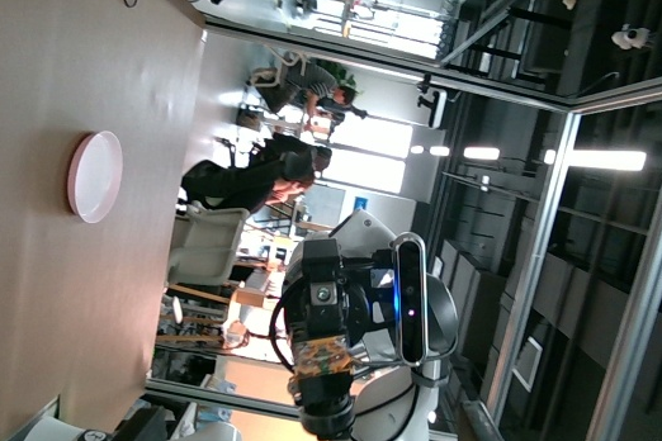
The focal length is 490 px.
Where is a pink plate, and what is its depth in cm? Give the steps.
Pixel: (95, 170)
Endpoints: (86, 220), (104, 131)
Apparent size = sqrt((104 - 86)**2 + (220 - 131)**2) = 91 px
Real size ~ 18.3 cm
Depth = focal length * real size / apparent size = 490 * 18.3 / 91 = 98.5 cm
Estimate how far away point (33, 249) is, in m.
0.838
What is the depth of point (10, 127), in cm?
71.8
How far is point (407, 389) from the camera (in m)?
0.737
